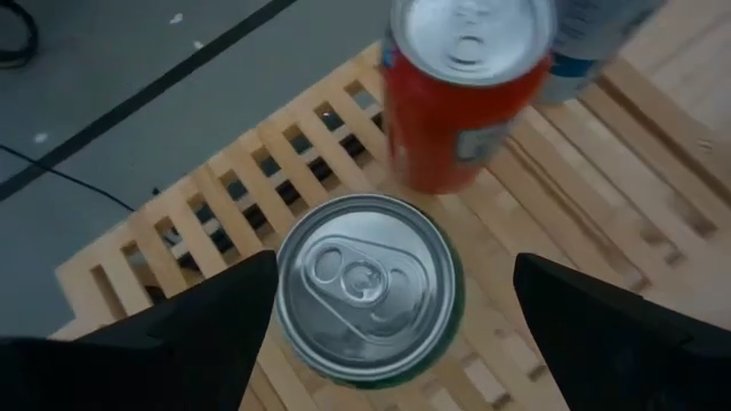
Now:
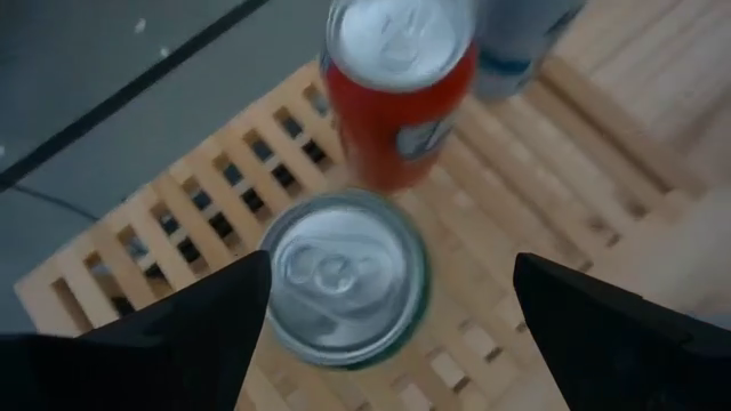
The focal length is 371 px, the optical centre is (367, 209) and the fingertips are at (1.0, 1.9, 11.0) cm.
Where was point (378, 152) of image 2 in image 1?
[430, 152]
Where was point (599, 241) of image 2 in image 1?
[657, 256]
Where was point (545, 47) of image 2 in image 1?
[612, 48]
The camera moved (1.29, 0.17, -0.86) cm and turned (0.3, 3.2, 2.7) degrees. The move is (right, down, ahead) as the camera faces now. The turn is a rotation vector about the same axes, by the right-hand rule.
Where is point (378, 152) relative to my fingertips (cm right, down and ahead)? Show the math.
Match in image 1: (430, 152)
Lens distortion: small
Corrected for the turn = (430, 152) rotated by (-0.3, -3.2, -2.7) degrees = (406, 152)
Shift in x = 406 - 378 = 28 px
Pixels from centre = 406 - 367 = 39 px
Depth = (focal length * move right - pixels from centre * move ahead) / shift = (371 * 1.29 - 39 * (-0.86)) / 28 = (478.59 - (-33.54)) / 28 = 512.13 / 28 = 18.3 cm
Right of the camera = (x - centre x) * depth / focal length = (378 - 367) * 18.3 / 371 = 0.5 cm
Down from the camera = (y - centre y) * depth / focal length = (152 - 209) * 18.3 / 371 = -2.8 cm
Offset = (right, down, depth) - fingertips = (0.5, -2.8, 18.3) - (1.0, 1.9, 11.0) = (-0.5, -4.7, 7.3) cm
Between the fingers? no
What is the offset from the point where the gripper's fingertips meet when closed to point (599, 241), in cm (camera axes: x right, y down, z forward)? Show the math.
Match in image 1: (657, 256)
Lens distortion: small, but the point shifts too little to triangulate reliably
Estimated depth ~ 23.9 cm
Right of the camera ~ 15.1 cm
Down from the camera ~ 2.1 cm
Offset = (right, down, depth) - fingertips = (15.1, 2.1, 23.9) - (1.0, 1.9, 11.0) = (14.1, 0.2, 12.9) cm
Between the fingers? no
